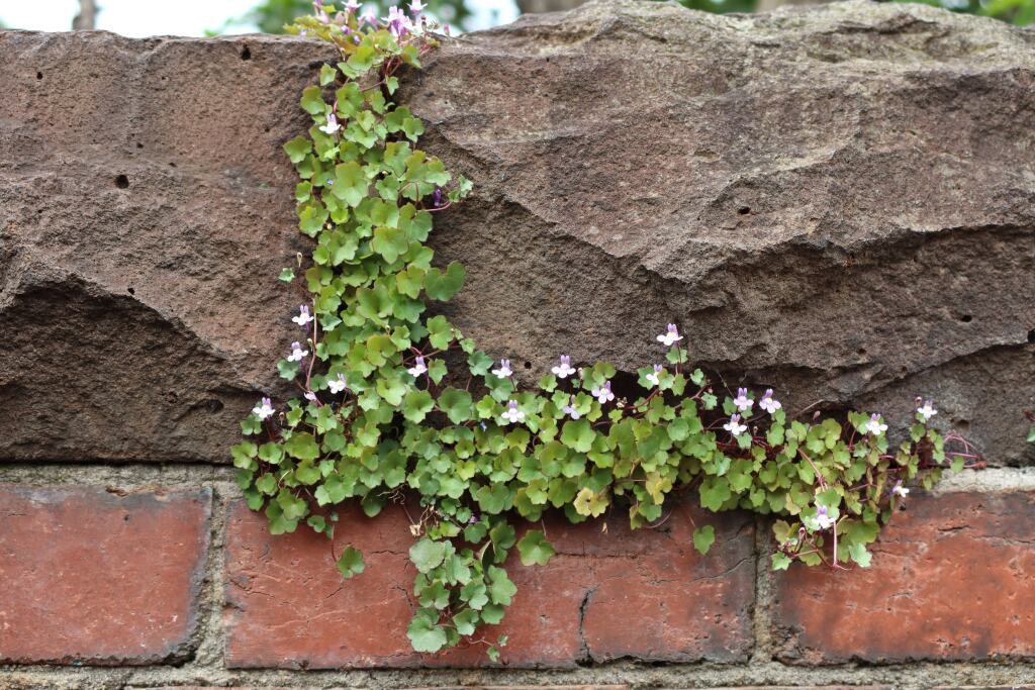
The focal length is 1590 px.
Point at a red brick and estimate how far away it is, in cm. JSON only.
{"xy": [541, 616], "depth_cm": 65.0}
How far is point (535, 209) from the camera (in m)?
0.633
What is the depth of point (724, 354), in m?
0.634
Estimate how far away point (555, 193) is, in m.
0.634
